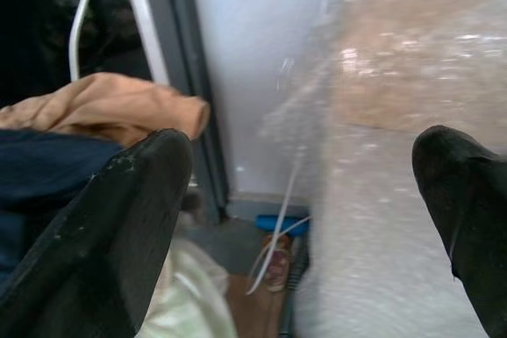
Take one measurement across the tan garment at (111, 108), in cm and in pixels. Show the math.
True size ≈ 18.1 cm
Edges: (33, 97), (206, 123)
Apparent size = √((206 − 33)² + (123 − 97)²) = 175 px
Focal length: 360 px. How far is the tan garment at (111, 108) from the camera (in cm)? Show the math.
Depth = focal length × true size / apparent size = 360 × 18.1 / 175 = 37.2 cm
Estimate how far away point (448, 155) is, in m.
0.08
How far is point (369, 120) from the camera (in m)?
0.18
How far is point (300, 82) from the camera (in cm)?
19.9
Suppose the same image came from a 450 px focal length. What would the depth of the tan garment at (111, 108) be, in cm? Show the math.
Depth = focal length × true size / apparent size = 450 × 18.1 / 175 = 46.5 cm
